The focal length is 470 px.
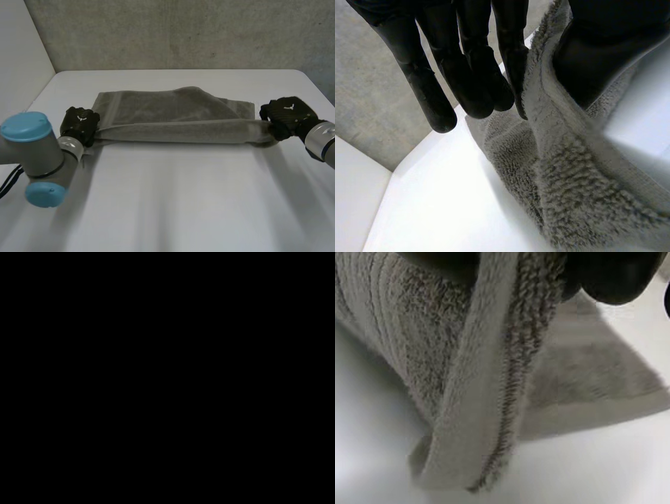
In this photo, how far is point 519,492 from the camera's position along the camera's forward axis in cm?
23.3

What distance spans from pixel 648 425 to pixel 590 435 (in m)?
0.063

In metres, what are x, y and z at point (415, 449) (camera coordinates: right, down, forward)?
(-0.038, 0.031, 0.217)

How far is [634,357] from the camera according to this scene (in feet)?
1.303

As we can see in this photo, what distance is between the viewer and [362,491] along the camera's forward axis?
0.196m

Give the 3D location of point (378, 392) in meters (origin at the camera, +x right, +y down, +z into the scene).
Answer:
(-0.058, 0.006, 0.230)

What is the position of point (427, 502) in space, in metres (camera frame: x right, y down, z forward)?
(-0.031, 0.051, 0.205)

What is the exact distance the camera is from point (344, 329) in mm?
248

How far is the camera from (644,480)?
0.284m

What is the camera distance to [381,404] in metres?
0.227

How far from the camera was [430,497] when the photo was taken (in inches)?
8.16

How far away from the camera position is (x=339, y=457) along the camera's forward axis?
200mm

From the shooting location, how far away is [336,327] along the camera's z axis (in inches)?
9.69
